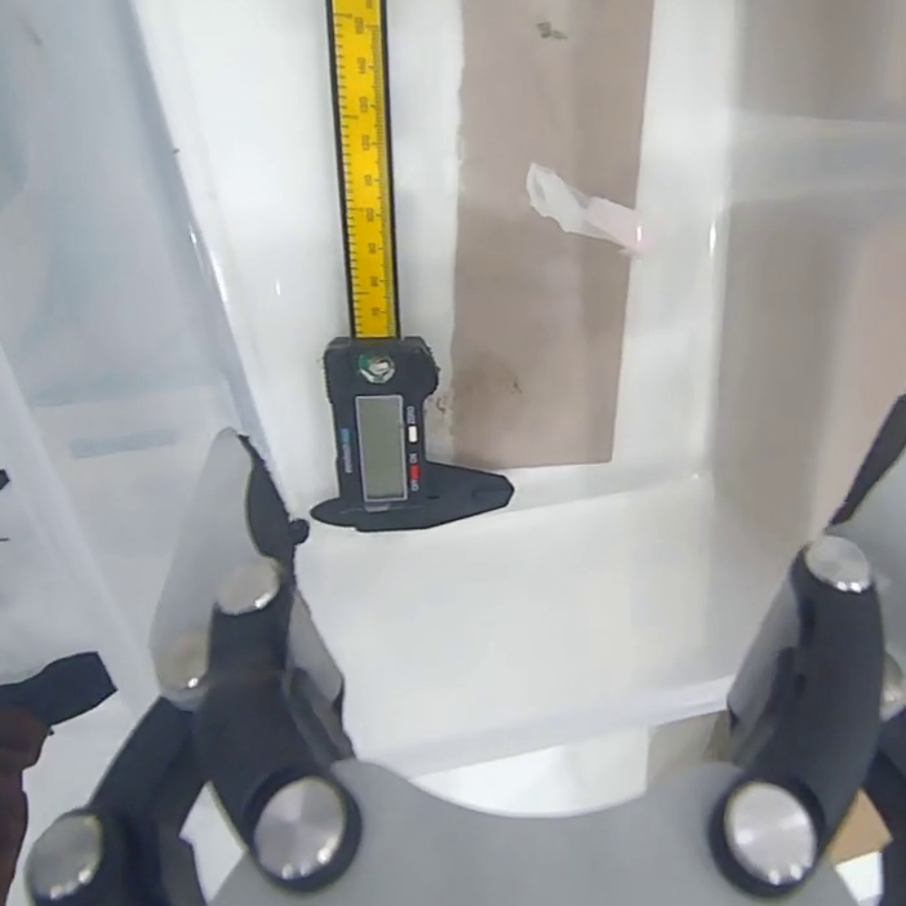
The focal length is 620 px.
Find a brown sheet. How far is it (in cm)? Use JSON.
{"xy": [558, 81], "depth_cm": 18.6}
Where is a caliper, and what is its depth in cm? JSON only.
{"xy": [360, 143], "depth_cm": 17.5}
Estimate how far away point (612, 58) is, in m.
0.19
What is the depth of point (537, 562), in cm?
24.7
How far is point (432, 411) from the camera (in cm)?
22.2
